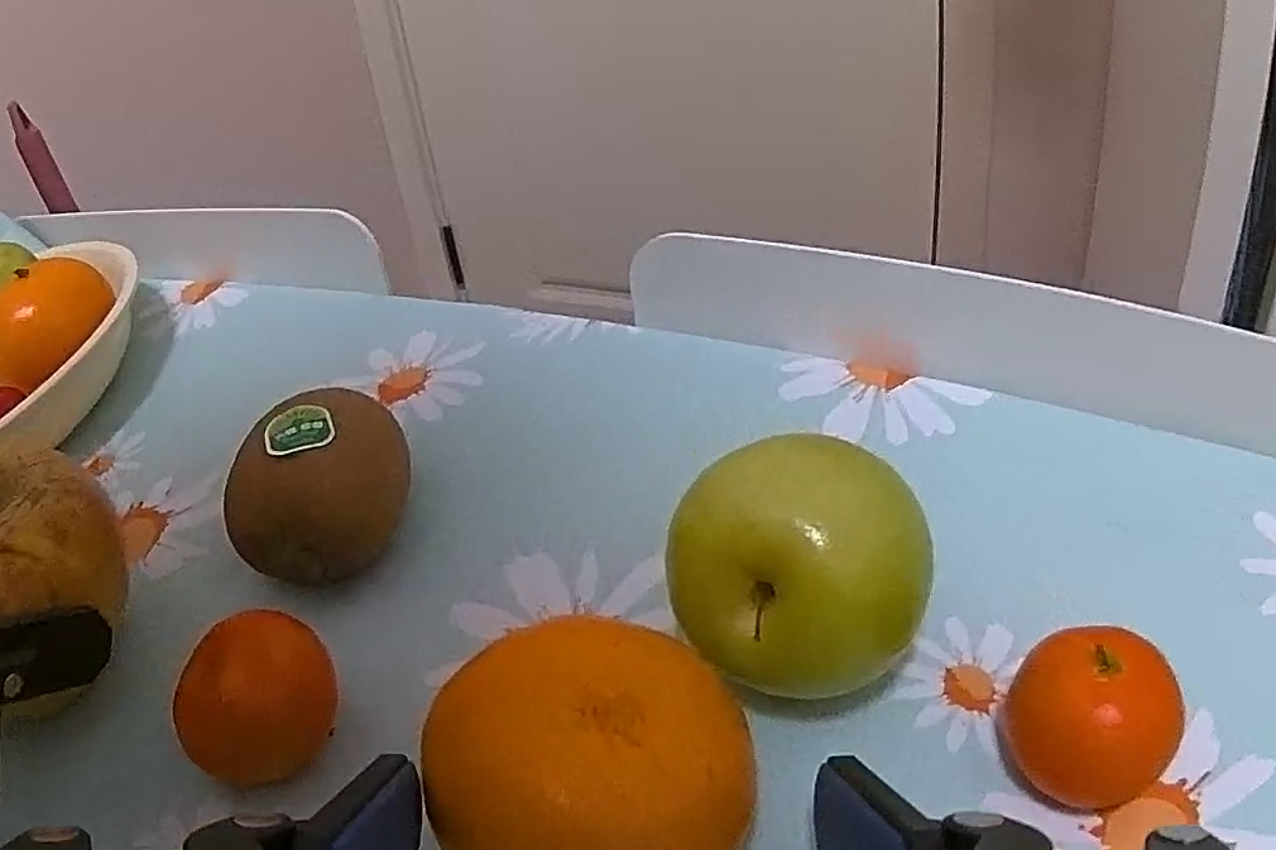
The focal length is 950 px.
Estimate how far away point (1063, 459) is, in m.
0.24
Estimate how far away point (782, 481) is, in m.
0.18
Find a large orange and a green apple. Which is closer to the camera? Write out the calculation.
Large orange: at (586, 757), depth ≈ 14.5 cm
Green apple: at (797, 546), depth ≈ 17.3 cm
Depths: 14.5 < 17.3
Answer: large orange
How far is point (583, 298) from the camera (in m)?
1.45
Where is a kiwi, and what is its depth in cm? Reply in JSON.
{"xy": [320, 478], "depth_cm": 22.4}
